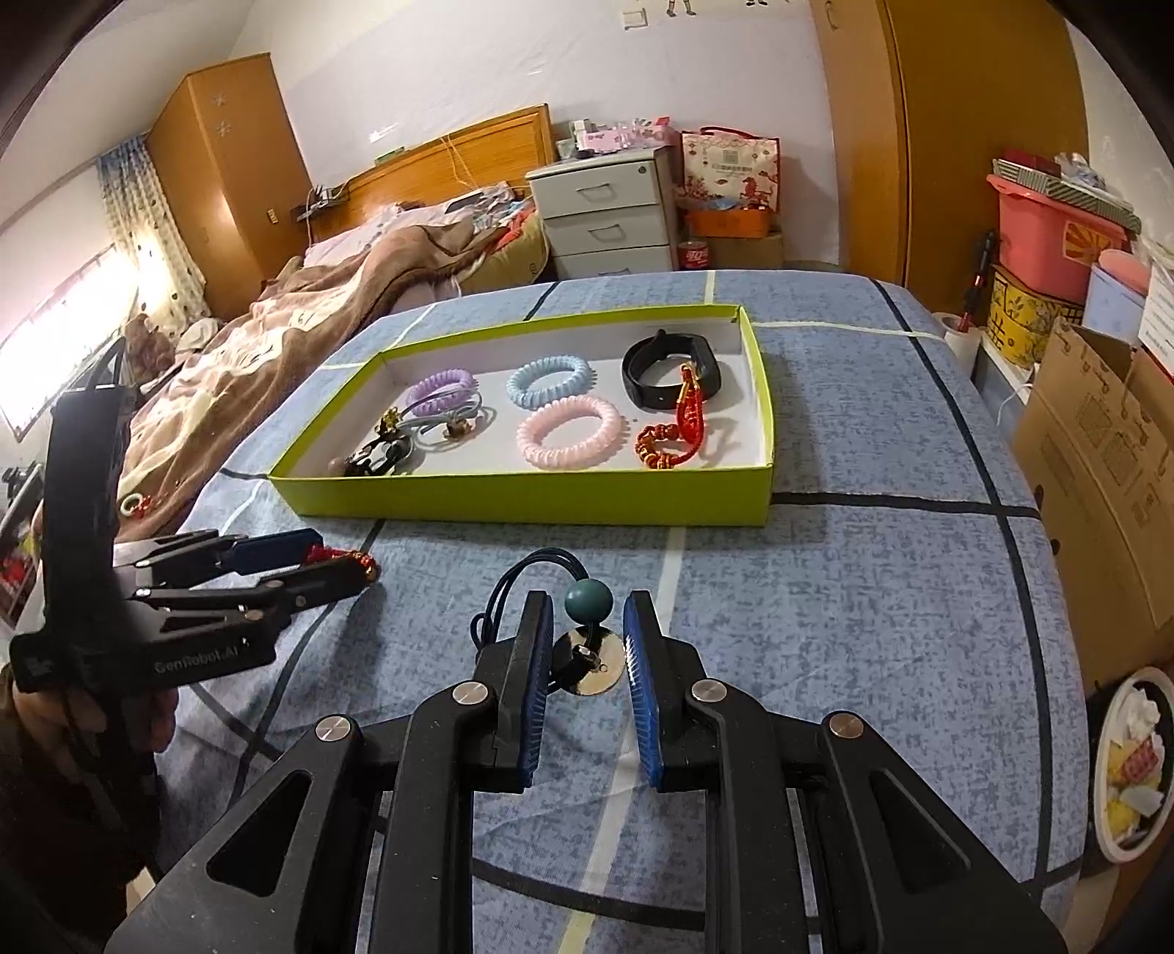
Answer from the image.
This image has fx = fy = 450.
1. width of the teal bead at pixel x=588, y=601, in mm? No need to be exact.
13 millimetres.
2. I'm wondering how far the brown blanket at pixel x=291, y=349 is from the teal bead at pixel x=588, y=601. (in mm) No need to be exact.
829 millimetres.
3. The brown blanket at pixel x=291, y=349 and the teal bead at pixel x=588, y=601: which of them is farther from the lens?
The brown blanket.
